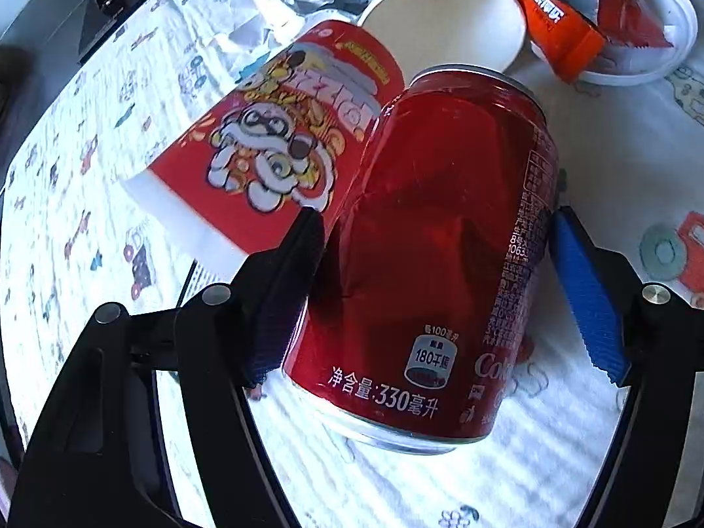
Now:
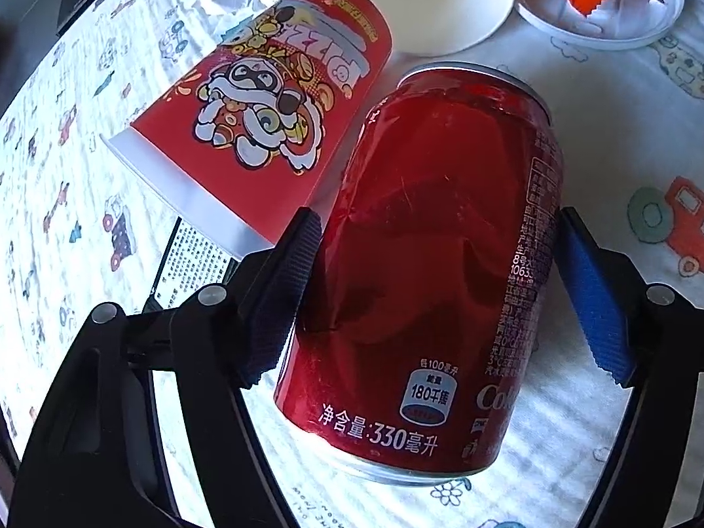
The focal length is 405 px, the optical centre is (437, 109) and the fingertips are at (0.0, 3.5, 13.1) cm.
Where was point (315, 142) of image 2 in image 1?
[328, 186]
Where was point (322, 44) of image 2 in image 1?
[333, 89]
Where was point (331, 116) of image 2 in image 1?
[343, 159]
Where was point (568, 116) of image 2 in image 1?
[580, 150]
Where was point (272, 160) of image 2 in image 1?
[284, 205]
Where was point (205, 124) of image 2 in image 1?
[218, 169]
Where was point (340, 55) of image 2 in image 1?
[350, 99]
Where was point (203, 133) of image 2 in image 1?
[217, 178]
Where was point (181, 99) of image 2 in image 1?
[194, 144]
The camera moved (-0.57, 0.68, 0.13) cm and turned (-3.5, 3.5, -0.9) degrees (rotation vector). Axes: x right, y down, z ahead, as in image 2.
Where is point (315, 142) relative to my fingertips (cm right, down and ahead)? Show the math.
In image 1: (328, 186)
Lens distortion: too large to triangulate
Depth by eye: about 13.8 cm
Right of the camera: about -4.3 cm
Down from the camera: about 1.2 cm
From the fingertips = (right, down, depth) - fingertips = (-4.3, 1.2, 13.8) - (0.0, 3.5, 13.1) = (-4.3, -2.3, 0.7) cm
If I closed now, would that point be between the fingertips? no
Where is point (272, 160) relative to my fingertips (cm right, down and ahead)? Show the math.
In image 1: (284, 205)
Lens distortion: too large to triangulate
Depth by eye: about 12.1 cm
Right of the camera: about -5.3 cm
Down from the camera: about 1.7 cm
From the fingertips = (right, down, depth) - fingertips = (-5.3, 1.7, 12.1) - (0.0, 3.5, 13.1) = (-5.3, -1.8, -1.0) cm
If I closed now, would that point be between the fingertips? no
